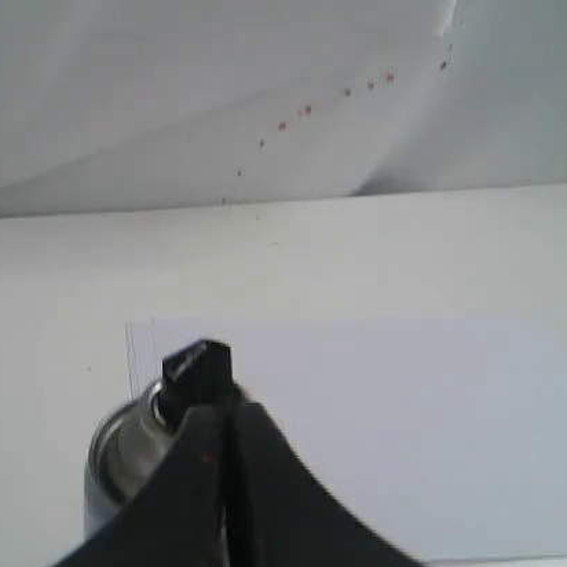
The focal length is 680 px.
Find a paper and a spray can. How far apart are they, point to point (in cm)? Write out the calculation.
Paper: at (460, 434), depth ~ 40.3 cm
Spray can: at (132, 441), depth ~ 18.0 cm
Gap across the image ~ 17.0 cm
Depth gap = 40.3 - 18.0 = 22.3 cm
Distance = sqrt(gap across the image**2 + depth gap**2) = sqrt(17.0**2 + 22.3**2) = 28.0 cm
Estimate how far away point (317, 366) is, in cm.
44.9
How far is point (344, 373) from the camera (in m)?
0.44
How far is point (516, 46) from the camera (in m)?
0.66
